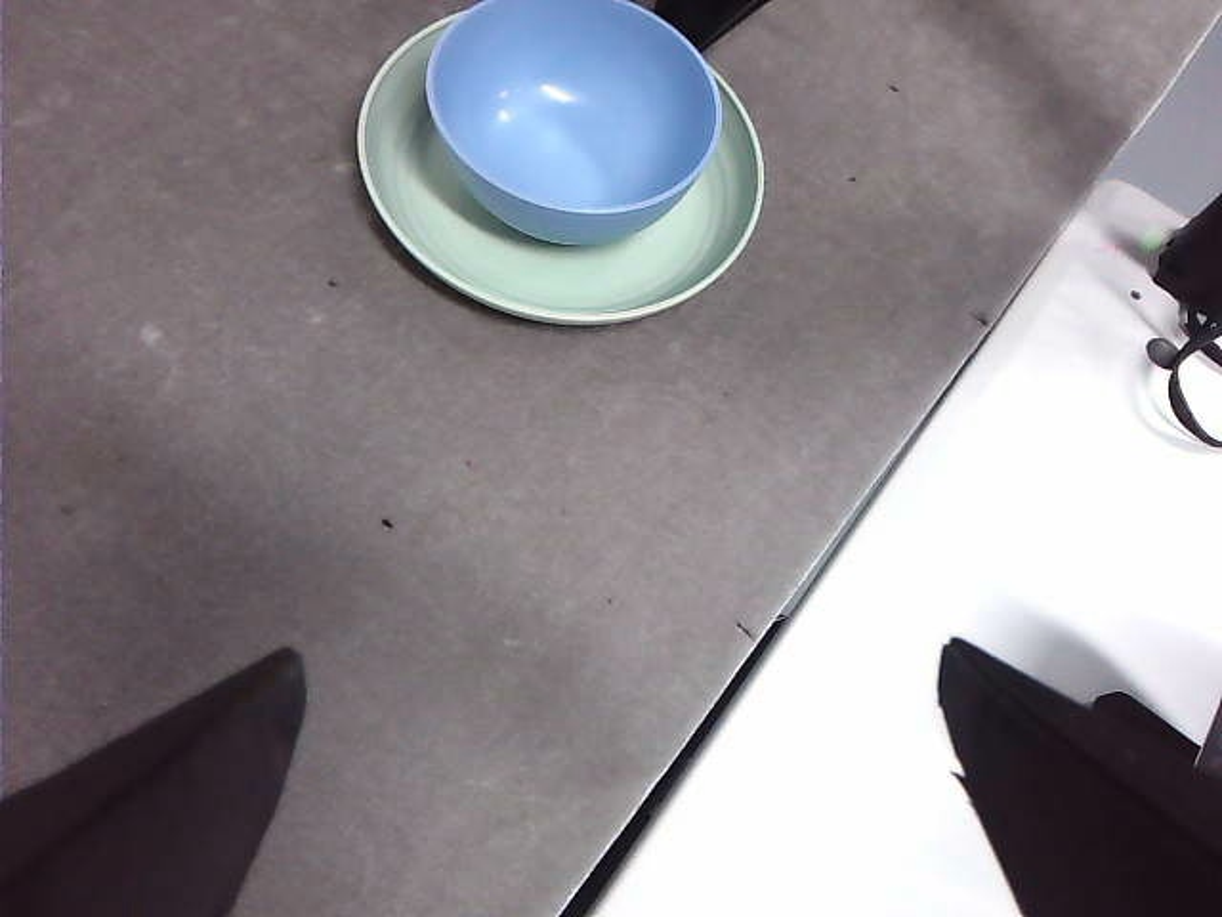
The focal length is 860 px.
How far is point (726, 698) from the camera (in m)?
0.363
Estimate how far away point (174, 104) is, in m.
0.433
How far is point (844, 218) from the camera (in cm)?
47.7
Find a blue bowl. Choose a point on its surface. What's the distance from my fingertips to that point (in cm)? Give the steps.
Where the fingertips would meet: pixel (632, 668), depth ≈ 12.3 cm
Blue bowl: pixel (575, 109), depth ≈ 46.2 cm
Forward = object depth - fingertip depth = 46.2 - 12.3 = 33.9 cm
Right of the fingertips ≈ -2.7 cm
Down from the fingertips ≈ -21.5 cm
Straight-line distance = √(forward² + right² + down²) = √(33.9² + (-2.7)² + (-21.5)²) = 40.2 cm
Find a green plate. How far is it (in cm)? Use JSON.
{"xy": [600, 285], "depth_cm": 42.9}
